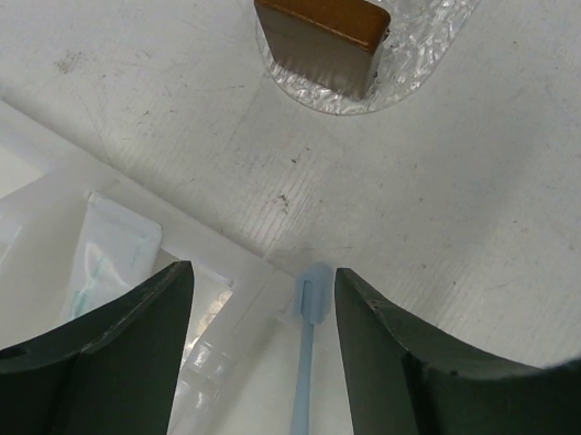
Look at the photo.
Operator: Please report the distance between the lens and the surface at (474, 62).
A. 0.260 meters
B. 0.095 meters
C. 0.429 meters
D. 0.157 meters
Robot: A
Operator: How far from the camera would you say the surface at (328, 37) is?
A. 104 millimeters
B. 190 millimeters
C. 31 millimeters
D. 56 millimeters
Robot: B
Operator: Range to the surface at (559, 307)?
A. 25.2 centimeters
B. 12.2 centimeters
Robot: A
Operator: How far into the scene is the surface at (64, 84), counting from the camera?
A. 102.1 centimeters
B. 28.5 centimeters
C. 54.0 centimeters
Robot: B
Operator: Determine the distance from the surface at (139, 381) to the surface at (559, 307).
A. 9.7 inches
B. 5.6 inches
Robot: A
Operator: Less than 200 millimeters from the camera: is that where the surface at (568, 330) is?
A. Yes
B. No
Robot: B
